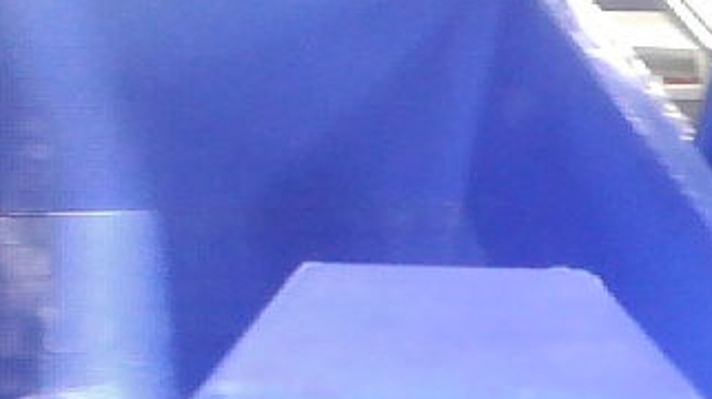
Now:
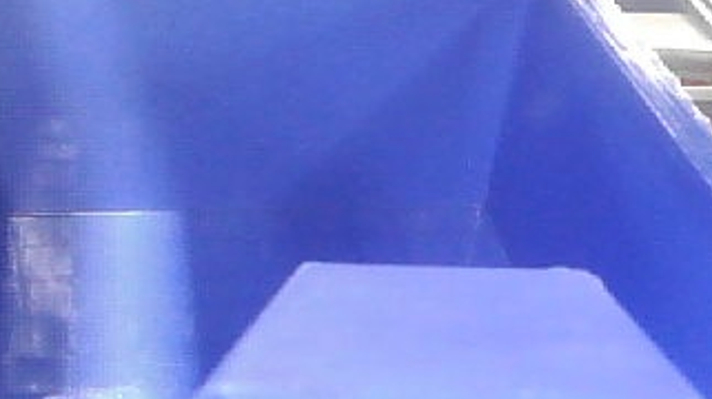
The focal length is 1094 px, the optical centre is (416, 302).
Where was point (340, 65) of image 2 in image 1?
[315, 64]
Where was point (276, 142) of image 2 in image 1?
[252, 142]
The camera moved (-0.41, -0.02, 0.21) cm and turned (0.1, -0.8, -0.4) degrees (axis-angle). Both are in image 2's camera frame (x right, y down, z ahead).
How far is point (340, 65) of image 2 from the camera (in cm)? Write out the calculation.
Same point in image 1: (315, 64)
Lens distortion: small
Without the rotation = (315, 64) rotated by (-0.1, 0.8, 0.4) degrees = (332, 66)
Parallax in x = 332 - 340 = -8 px, too small to triangulate
Depth by eye ~ 61.6 cm
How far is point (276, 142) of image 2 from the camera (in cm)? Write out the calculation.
Same point in image 1: (252, 142)
Lens distortion: small
Without the rotation = (252, 142) rotated by (-0.1, 0.8, 0.4) degrees = (269, 143)
Parallax in x = 269 - 276 = -7 px, too small to triangulate
Depth by eye ~ 63.4 cm
